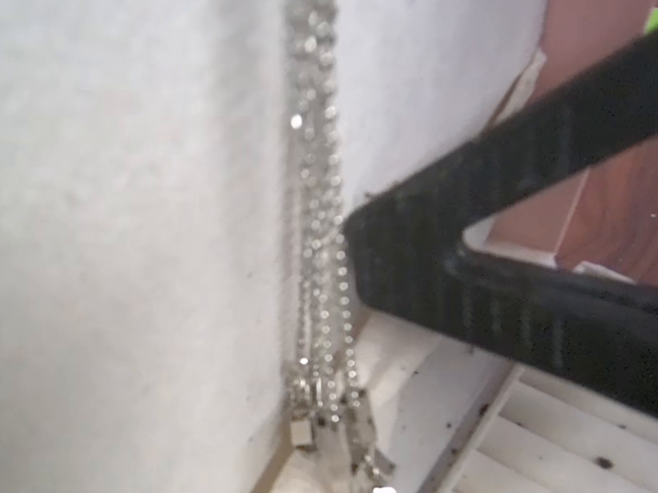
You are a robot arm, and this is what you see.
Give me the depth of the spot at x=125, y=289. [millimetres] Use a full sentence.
The spot at x=125, y=289 has a depth from the camera of 57mm.
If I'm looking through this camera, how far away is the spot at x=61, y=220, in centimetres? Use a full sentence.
The spot at x=61, y=220 sits 4.7cm from the camera.
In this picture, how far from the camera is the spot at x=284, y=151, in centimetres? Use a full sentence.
The spot at x=284, y=151 lies at roughly 8.1cm from the camera.
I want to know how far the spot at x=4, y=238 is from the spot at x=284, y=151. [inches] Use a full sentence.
Measured in 3D, the distance from the spot at x=4, y=238 to the spot at x=284, y=151 is 1.8in.
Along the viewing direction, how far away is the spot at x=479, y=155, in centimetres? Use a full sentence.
The spot at x=479, y=155 is at a depth of 9.6cm.
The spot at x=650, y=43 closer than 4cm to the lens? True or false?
False.
